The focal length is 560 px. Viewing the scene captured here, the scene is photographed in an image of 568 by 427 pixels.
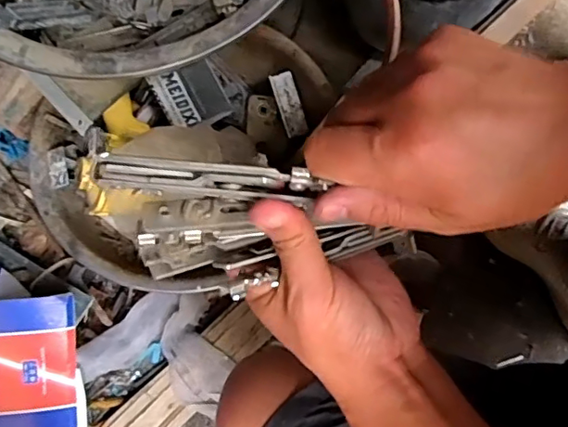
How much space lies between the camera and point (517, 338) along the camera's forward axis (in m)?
0.766

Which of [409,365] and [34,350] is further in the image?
[34,350]

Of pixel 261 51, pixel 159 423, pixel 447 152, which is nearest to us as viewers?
pixel 447 152

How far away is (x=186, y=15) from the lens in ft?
1.709

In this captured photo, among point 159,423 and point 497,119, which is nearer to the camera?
point 497,119

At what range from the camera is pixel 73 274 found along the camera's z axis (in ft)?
2.372

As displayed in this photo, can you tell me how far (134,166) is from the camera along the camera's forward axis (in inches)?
11.54

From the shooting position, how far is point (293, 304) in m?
0.307

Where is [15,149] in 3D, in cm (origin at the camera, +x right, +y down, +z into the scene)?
(-35.9, -8.5, 74.7)

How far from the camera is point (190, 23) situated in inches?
20.47

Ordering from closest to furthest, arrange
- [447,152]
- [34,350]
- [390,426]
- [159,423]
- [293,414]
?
[447,152] < [390,426] < [293,414] < [34,350] < [159,423]

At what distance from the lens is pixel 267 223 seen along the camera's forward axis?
296 mm

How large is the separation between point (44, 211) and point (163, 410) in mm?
289

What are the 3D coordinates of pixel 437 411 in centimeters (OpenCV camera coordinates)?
(8.9, 11.4, 32.1)

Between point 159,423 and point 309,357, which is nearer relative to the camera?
point 309,357

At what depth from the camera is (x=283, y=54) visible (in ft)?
2.435

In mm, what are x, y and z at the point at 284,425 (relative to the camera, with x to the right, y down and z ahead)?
(1, 170, 447)

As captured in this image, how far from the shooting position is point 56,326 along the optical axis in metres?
0.645

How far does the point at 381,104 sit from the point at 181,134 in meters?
0.402

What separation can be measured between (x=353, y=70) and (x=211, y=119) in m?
0.281

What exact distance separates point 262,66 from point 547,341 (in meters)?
0.549

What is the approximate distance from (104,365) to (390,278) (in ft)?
1.604

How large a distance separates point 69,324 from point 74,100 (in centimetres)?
25.9
